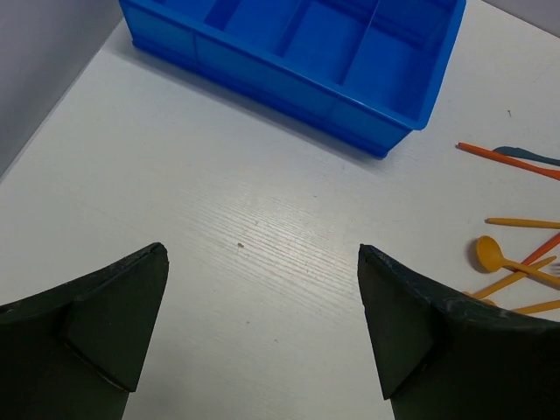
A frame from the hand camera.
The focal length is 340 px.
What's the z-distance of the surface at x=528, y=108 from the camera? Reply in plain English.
In this image, the depth of the surface at x=528, y=108 is roughly 18.5 in.
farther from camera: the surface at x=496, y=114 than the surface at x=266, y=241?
yes
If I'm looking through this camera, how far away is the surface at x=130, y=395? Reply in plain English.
Looking through the camera, the surface at x=130, y=395 is about 12.3 in away.
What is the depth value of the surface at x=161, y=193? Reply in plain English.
Looking through the camera, the surface at x=161, y=193 is about 14.6 in away.
